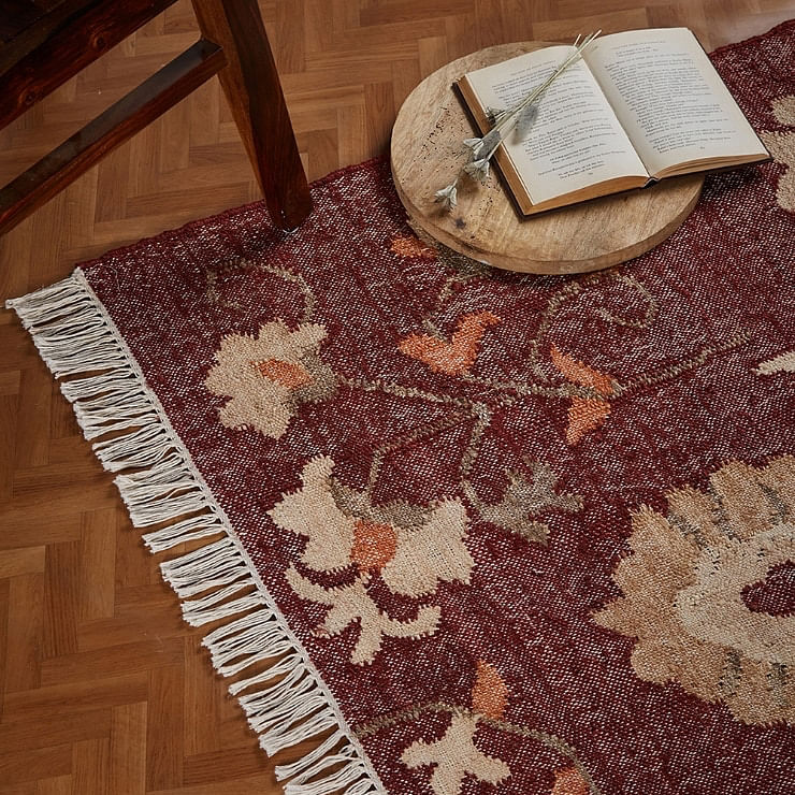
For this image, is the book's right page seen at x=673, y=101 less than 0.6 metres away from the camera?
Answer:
nope
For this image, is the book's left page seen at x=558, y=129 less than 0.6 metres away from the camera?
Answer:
nope
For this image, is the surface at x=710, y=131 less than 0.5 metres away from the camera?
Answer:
nope
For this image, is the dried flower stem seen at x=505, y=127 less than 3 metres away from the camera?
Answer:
yep
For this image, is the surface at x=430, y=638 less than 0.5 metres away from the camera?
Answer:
nope
